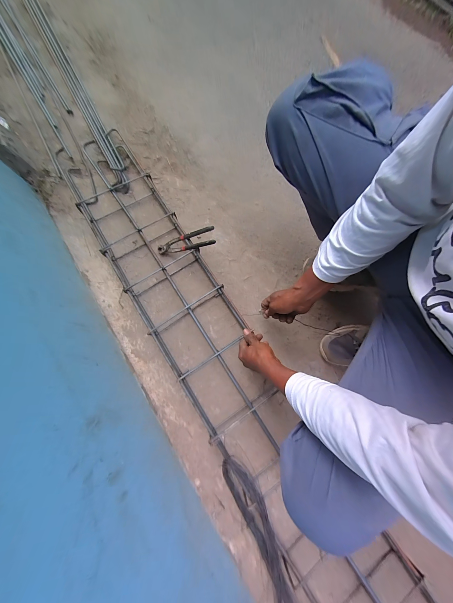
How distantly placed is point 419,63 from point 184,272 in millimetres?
1153

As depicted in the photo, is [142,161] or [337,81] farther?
[142,161]

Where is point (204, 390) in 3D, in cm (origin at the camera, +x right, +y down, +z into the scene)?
(-6.3, 26.3, 62.7)

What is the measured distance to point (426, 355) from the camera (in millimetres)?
350

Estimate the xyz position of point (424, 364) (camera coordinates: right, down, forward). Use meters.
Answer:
(0.318, 0.101, 0.343)

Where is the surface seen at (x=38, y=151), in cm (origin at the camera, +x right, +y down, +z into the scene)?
(-67.4, -54.0, 76.6)

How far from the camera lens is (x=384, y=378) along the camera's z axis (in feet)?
1.131

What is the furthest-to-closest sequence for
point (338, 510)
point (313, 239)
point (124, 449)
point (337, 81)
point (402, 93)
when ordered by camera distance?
point (402, 93) → point (313, 239) → point (124, 449) → point (337, 81) → point (338, 510)

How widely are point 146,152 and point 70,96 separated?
0.381 metres

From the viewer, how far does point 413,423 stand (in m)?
0.245

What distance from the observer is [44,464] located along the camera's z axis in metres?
0.284

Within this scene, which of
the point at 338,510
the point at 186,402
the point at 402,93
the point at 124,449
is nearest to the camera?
the point at 338,510

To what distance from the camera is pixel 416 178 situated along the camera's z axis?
257 millimetres

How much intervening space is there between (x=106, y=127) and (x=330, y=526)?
3.906ft

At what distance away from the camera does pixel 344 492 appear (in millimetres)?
295

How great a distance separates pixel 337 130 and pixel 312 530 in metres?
0.598

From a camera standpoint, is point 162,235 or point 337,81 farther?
point 162,235

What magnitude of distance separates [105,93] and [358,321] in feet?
4.079

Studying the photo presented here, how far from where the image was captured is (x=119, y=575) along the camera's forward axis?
0.270 metres

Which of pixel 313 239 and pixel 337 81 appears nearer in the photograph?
pixel 337 81

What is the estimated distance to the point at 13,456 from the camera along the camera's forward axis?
271mm

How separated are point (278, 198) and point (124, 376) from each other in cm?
73.1

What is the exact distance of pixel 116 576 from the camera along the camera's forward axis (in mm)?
266
